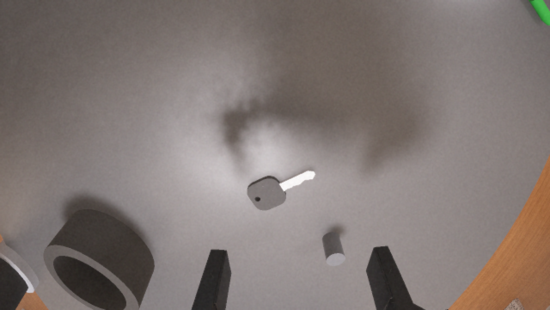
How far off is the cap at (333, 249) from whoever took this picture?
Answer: 186 millimeters
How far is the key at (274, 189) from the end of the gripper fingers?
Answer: 61 millimeters
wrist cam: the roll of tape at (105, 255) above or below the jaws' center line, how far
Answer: Down 35 millimeters
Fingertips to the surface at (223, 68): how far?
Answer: 115 millimeters
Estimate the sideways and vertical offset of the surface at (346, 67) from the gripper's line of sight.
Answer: Right 28 millimeters; up 86 millimeters
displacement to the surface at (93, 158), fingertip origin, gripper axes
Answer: Left 153 millimeters; up 26 millimeters; forward 60 millimeters
